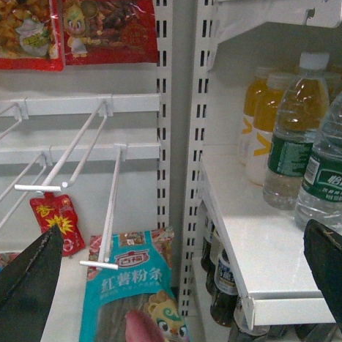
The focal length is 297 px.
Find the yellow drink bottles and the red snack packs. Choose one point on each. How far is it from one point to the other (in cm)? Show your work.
Yellow drink bottles: at (258, 126), depth ≈ 46.1 cm
Red snack packs: at (108, 23), depth ≈ 42.8 cm
Offset across the image ≈ 27.1 cm
Depth offset = 46.1 − 42.8 = 3.3 cm
Distance = √(offset across the image² + depth offset²) = √(27.1² + 3.3²) = 27.3 cm
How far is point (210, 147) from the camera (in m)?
0.604
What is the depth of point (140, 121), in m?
0.563
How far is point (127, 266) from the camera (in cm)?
60.3
